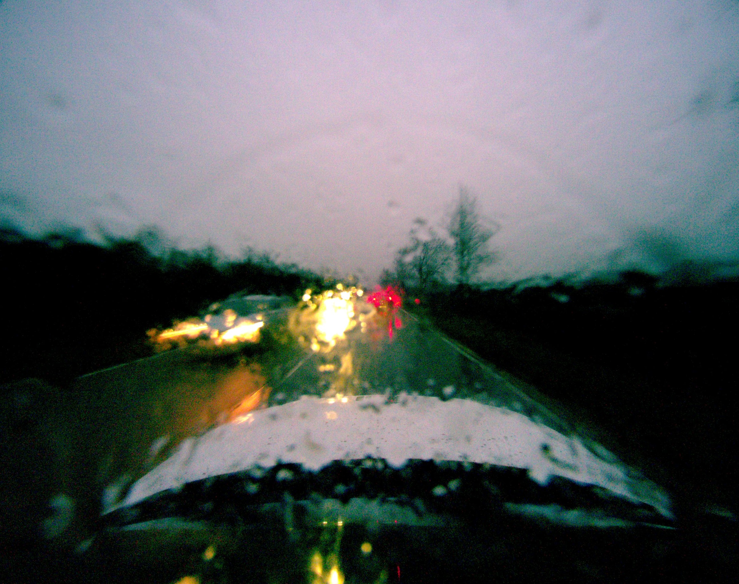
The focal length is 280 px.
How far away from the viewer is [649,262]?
6.12m

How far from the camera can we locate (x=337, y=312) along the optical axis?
27.7 meters

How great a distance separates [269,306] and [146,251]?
8426 millimetres

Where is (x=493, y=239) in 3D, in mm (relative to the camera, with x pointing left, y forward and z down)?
(-7845, 18294, -3299)

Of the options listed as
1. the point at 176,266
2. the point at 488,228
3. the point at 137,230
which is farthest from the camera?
the point at 488,228

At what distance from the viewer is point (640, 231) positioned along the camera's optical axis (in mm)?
6563

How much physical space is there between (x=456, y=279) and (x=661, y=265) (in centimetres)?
1500

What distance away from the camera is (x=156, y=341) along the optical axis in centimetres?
1017

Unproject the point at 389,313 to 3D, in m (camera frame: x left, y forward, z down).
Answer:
(-1.03, 19.30, 1.60)

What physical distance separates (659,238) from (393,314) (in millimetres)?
14005

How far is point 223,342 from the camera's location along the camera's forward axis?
22.2ft

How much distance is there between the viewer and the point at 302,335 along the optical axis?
964cm

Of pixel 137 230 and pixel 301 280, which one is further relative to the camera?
pixel 301 280

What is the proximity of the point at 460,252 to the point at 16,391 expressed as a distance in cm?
1914

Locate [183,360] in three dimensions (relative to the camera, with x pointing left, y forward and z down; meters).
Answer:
(4.41, 6.38, 1.61)

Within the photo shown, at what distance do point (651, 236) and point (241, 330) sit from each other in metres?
10.3

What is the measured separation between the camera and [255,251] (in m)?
30.1

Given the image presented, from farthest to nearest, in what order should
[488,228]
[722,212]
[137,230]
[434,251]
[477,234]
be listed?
[434,251]
[477,234]
[488,228]
[137,230]
[722,212]

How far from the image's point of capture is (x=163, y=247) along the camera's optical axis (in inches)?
564

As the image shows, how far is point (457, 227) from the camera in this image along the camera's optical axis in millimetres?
19508

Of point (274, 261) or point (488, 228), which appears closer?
point (488, 228)

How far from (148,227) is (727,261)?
19.9 metres

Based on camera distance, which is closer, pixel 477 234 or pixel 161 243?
pixel 161 243
